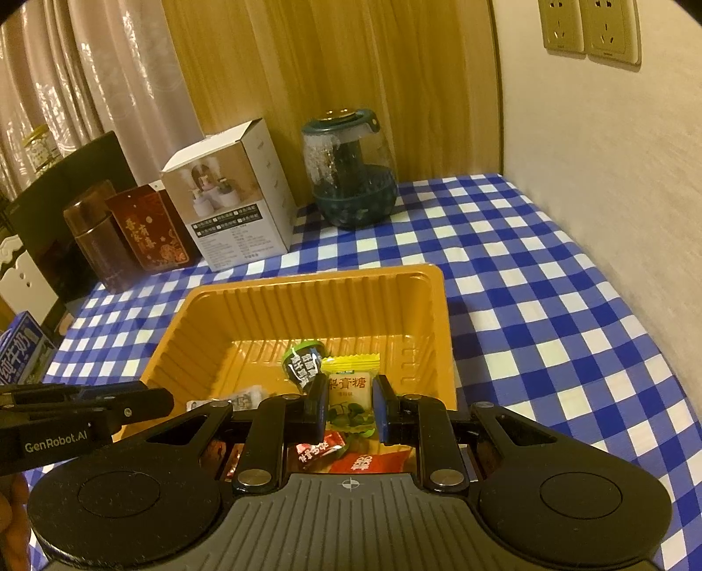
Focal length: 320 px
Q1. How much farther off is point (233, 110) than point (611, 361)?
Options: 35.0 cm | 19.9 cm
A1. 19.9 cm

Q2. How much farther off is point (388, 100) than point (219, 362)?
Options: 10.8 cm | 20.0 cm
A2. 10.8 cm

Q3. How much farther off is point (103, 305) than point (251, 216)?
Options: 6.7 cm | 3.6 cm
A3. 6.7 cm

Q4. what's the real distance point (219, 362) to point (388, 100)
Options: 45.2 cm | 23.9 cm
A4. 45.2 cm

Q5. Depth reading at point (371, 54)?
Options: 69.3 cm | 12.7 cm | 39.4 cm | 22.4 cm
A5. 39.4 cm

